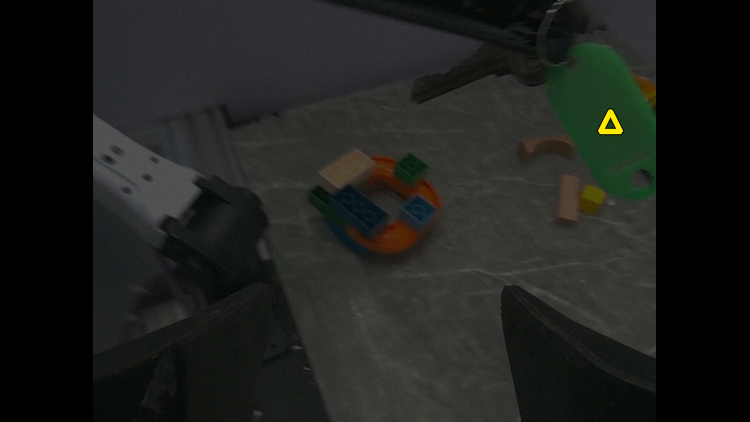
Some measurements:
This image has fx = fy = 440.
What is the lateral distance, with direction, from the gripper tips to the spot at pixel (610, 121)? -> Right 64 mm
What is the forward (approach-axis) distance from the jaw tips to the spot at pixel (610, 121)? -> 22 mm
